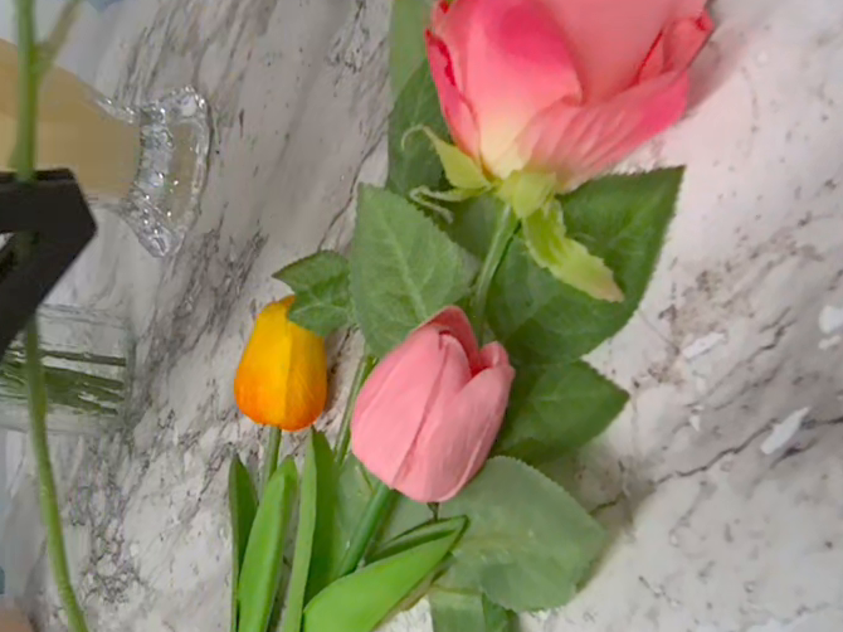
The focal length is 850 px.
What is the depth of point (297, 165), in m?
0.363
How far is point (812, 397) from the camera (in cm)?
16.6
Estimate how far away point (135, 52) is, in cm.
59.7
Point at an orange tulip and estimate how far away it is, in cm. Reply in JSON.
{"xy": [281, 365], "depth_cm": 30.3}
